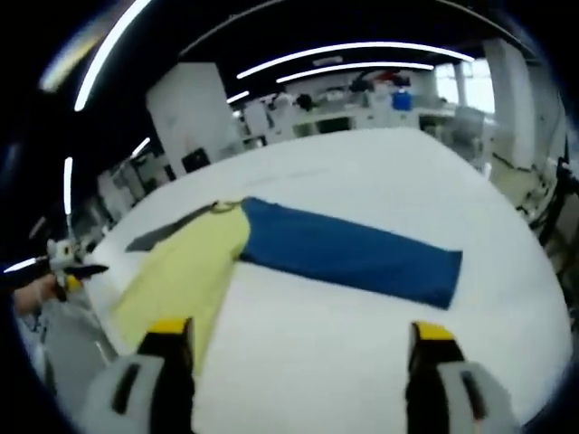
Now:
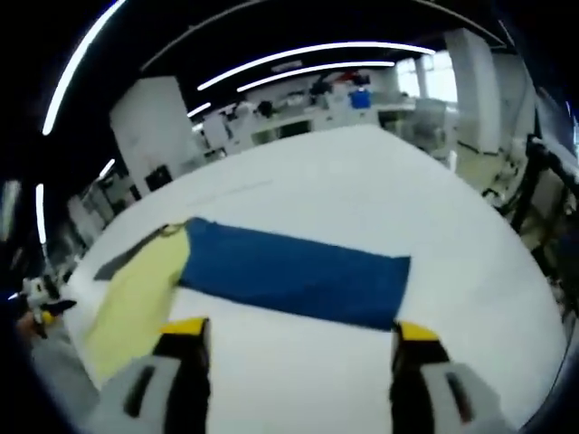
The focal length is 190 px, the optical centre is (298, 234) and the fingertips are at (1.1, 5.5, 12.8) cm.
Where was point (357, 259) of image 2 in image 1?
[414, 248]
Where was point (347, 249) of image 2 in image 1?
[405, 238]
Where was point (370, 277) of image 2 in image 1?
[427, 264]
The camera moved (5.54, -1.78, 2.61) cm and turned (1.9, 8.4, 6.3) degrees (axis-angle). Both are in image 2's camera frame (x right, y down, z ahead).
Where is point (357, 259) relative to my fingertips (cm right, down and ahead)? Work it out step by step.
Same point in image 1: (414, 248)
Lens distortion: too large to triangulate
Estimated depth: about 20.6 cm
Right of the camera: about 6.7 cm
Down from the camera: about 2.8 cm
Offset = (right, down, depth) - fingertips = (6.7, 2.8, 20.6) - (1.1, 5.5, 12.8) = (5.6, -2.7, 7.8) cm
Between the fingers? no
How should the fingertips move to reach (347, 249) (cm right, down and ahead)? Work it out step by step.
Same point in image 1: (405, 238)
Lens distortion: too large to triangulate
Estimated depth: about 22.2 cm
Right of the camera: about 5.9 cm
Down from the camera: about 1.8 cm
Offset = (right, down, depth) - fingertips = (5.9, 1.8, 22.2) - (1.1, 5.5, 12.8) = (4.8, -3.7, 9.4) cm
Between the fingers? no
